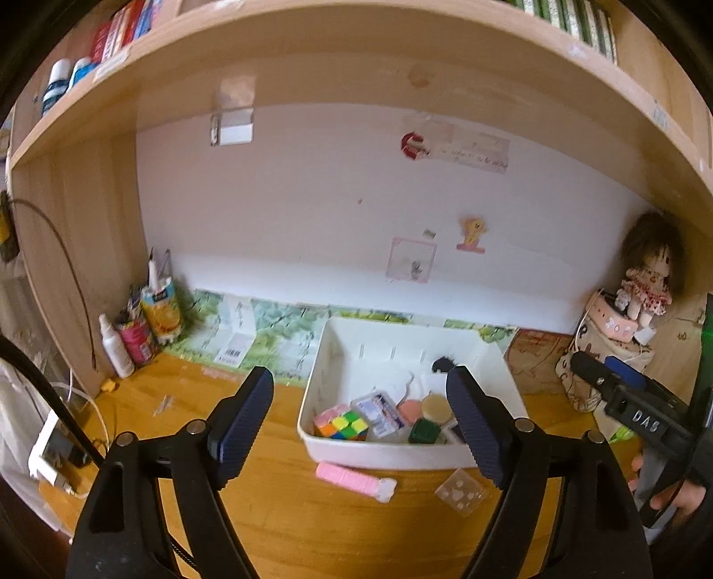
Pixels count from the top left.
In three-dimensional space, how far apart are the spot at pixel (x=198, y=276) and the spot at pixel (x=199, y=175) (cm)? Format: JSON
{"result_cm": 20.3}
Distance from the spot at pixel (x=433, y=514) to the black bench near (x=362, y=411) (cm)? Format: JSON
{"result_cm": null}
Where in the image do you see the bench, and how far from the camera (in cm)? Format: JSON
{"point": [267, 512], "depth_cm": 25.2}
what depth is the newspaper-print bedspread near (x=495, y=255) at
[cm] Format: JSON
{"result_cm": null}
